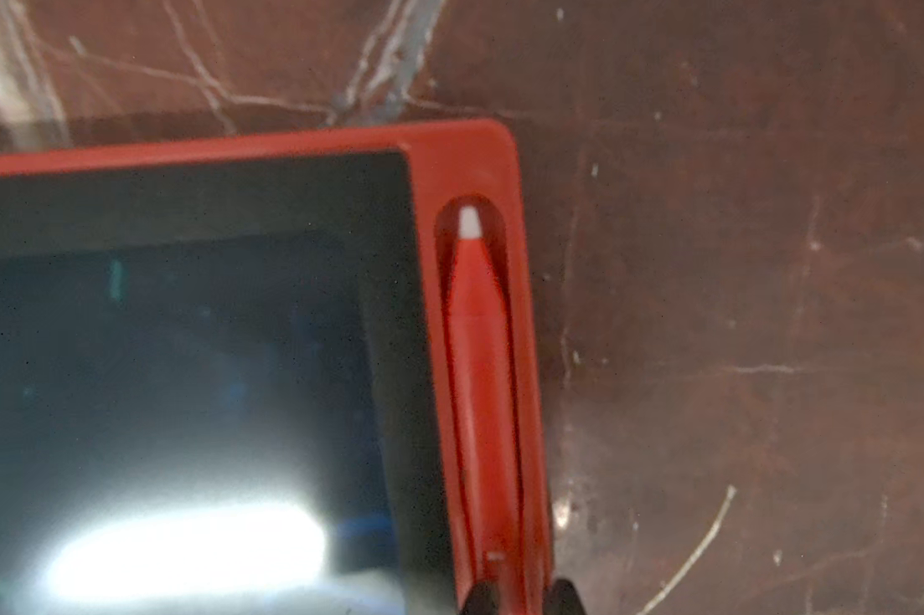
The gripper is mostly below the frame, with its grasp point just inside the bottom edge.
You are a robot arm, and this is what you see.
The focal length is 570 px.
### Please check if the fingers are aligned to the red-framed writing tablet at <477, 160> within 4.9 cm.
No.

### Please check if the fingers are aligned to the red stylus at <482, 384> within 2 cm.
No.

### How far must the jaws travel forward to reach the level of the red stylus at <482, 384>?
0.3 in.

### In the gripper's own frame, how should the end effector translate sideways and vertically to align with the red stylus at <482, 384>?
Left by 0.2 in, up by 1.5 in.

